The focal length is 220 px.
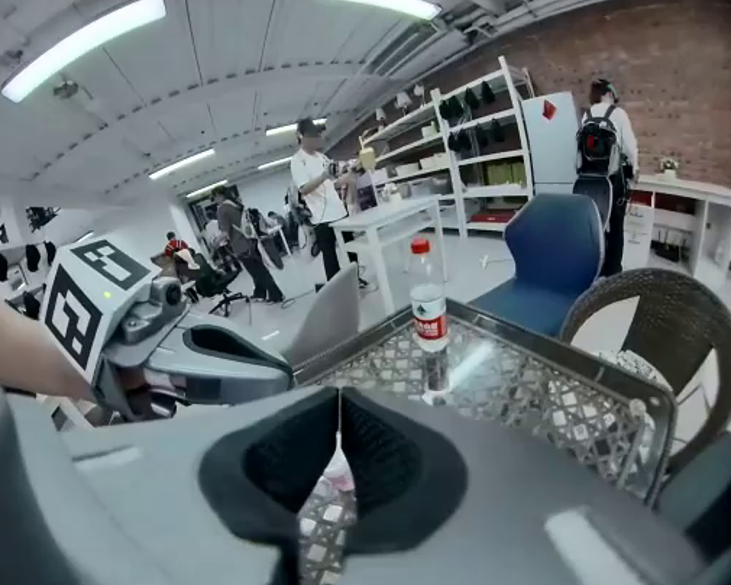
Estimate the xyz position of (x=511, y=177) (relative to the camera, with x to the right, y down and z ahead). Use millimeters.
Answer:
(1845, -1380, 2268)

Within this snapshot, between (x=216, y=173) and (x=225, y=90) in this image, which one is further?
(x=216, y=173)

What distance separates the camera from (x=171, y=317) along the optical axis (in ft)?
0.459

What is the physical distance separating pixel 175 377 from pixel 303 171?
190.0 centimetres

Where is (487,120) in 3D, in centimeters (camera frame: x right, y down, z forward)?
(144.6, -191.3, 193.7)

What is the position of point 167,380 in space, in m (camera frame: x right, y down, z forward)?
(-0.132, 0.062, 0.108)

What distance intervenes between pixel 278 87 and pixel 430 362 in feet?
13.359

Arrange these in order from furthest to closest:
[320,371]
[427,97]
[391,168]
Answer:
[391,168] > [427,97] > [320,371]

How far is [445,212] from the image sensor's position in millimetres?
3340

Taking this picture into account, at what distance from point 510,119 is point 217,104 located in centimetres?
392.3

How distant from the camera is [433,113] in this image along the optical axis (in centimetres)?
273.5

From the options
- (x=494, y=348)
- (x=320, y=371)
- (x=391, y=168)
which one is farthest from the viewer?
(x=391, y=168)

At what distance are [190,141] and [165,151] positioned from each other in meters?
0.495

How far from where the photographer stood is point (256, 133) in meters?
3.662

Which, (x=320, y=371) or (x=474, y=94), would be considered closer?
(x=320, y=371)

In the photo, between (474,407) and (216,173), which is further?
(216,173)

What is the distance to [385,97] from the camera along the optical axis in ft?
11.251

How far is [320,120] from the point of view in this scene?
352.2 cm

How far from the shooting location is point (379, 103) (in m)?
3.602

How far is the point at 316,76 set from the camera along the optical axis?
219.4cm

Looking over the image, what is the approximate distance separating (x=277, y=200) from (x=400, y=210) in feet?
15.219

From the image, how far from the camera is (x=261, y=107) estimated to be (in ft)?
9.109

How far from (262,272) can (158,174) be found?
279.5 cm
